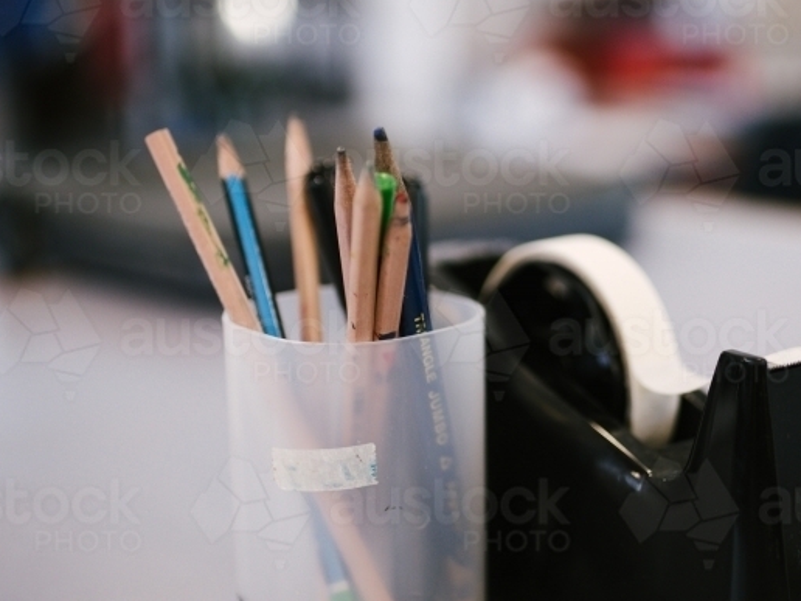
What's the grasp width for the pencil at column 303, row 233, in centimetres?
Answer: 0.7 cm
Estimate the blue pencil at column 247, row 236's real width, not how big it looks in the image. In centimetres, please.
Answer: 0.7 cm
